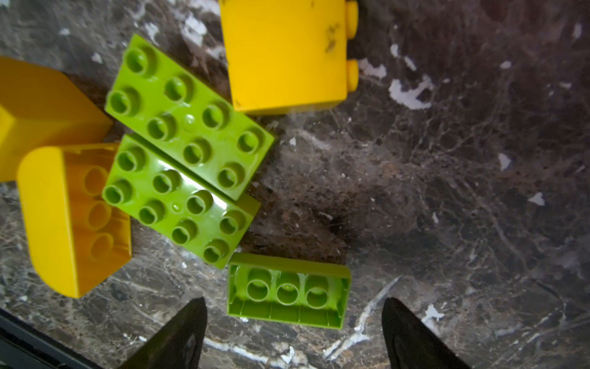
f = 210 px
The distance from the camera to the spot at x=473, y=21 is 8.8 centimeters.
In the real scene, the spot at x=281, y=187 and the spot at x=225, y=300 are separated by 7.7 centimeters, point to point.
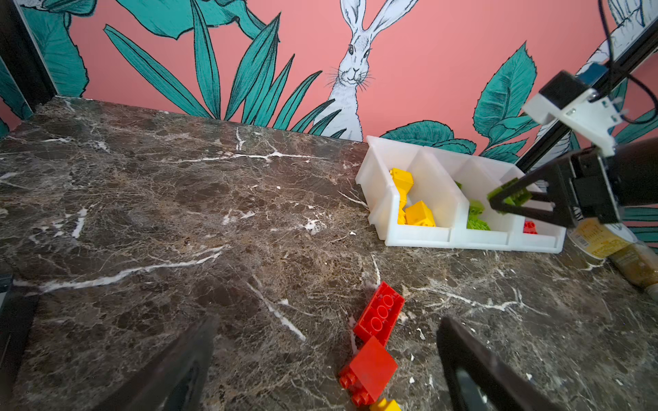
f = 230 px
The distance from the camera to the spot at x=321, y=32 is 42.5 centimeters.
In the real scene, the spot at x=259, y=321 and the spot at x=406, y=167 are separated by 36.3 centimeters, point to point.
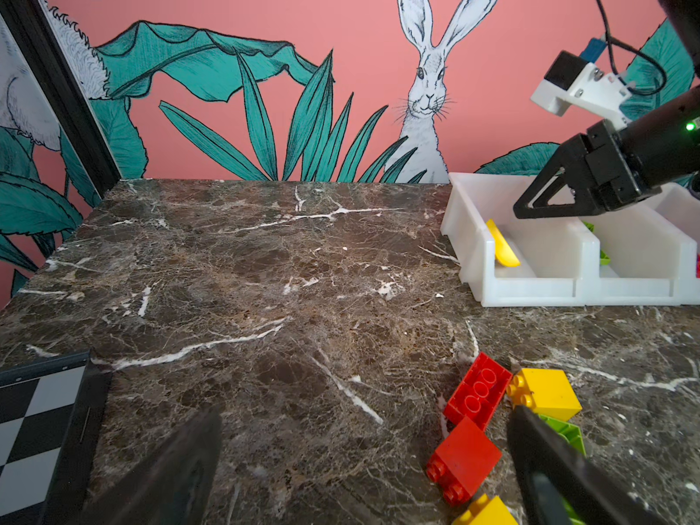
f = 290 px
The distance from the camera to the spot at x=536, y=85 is 48.6 centimeters.
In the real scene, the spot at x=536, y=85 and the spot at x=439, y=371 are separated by 49.4 centimeters, point to point.
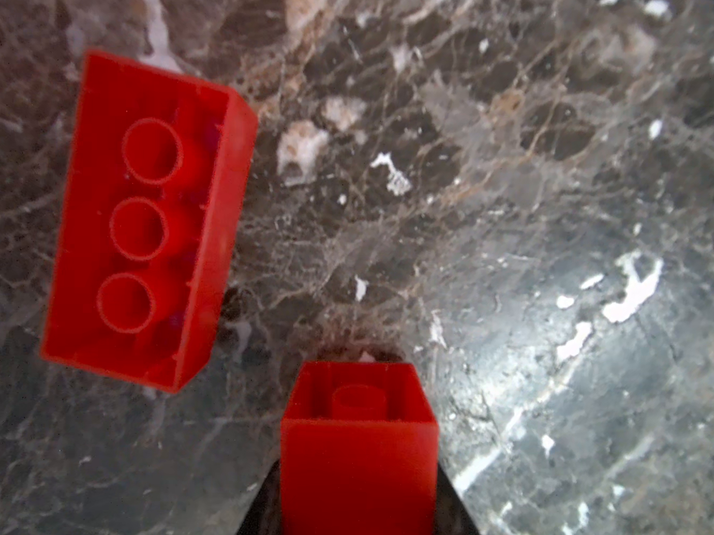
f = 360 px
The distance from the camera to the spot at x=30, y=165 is 9.9 centimeters.
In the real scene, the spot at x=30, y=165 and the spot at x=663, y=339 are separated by 18.5 centimeters, point to point.
